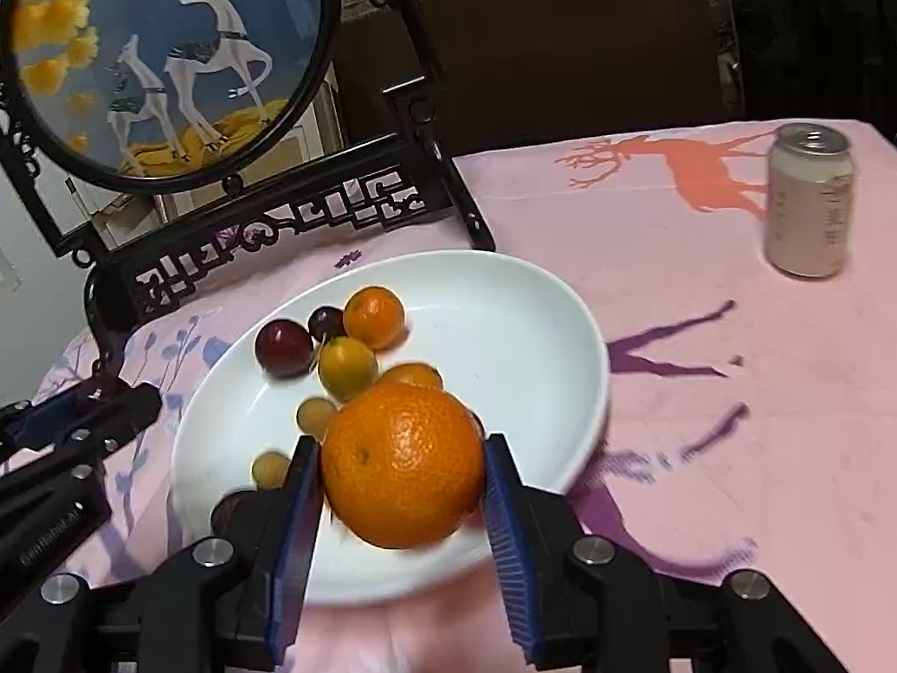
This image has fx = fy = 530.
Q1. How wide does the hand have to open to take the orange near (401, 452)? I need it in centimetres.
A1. About 3.6 cm

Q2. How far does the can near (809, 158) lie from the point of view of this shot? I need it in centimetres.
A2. About 23.9 cm

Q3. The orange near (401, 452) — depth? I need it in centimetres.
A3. About 10.9 cm

